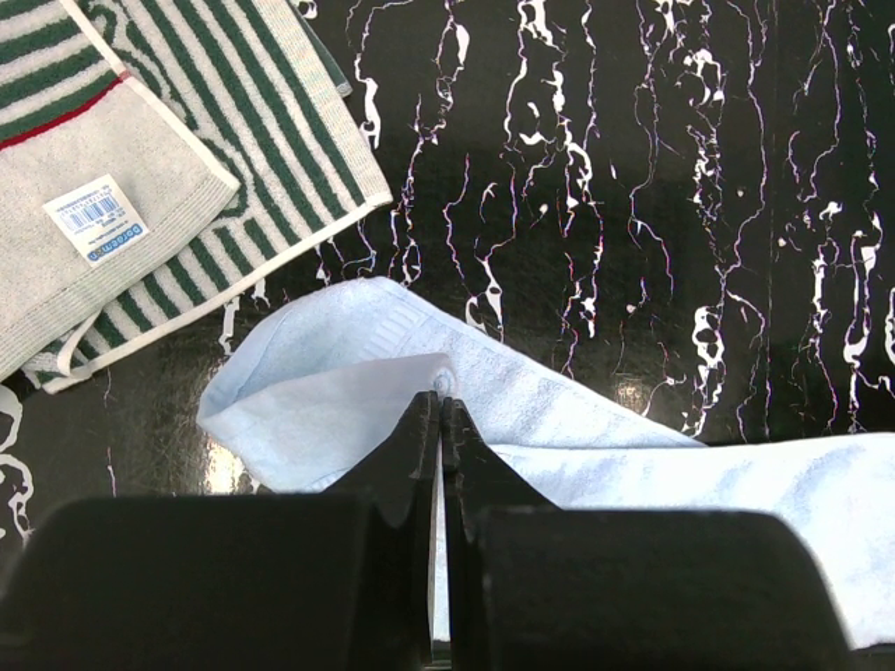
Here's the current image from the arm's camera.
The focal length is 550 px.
(1) If you were moving the ribbed green-striped towel at (238, 69) instead, would you move it left or right, as the camera sees it, to put it dead centre? Return JSON.
Solution: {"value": "right"}
(2) Would turning the camera right reduce the error in centring the cloth at (79, 122)? Return JSON.
Solution: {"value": "no"}
